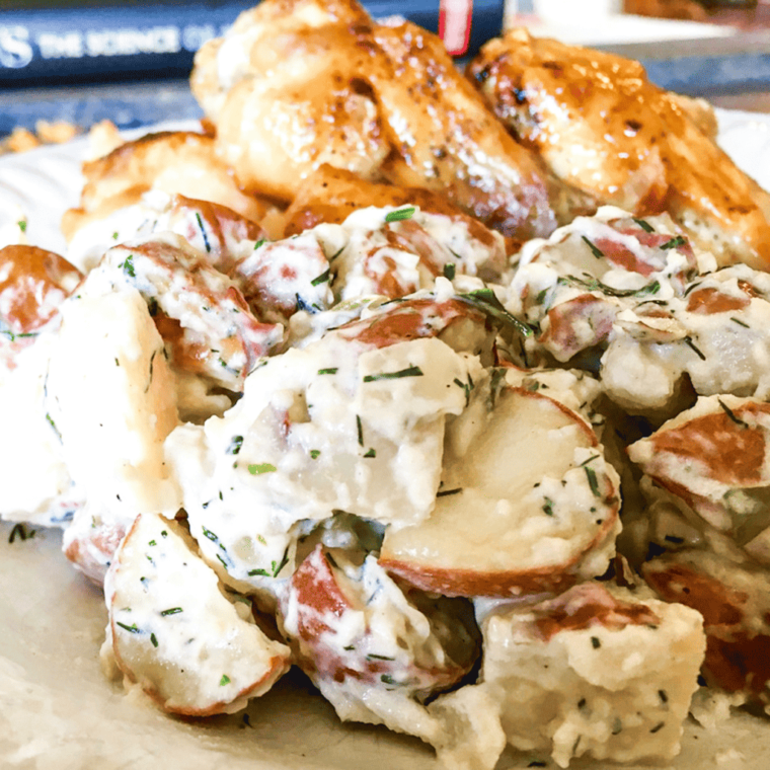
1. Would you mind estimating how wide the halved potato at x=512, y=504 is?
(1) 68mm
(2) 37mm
(2)
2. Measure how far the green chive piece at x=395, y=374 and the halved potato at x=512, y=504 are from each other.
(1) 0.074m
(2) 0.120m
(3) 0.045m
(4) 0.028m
(4)
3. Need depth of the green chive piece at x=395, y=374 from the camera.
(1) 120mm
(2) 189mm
(2)
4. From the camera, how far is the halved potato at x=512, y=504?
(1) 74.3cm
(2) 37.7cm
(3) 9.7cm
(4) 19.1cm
(4)
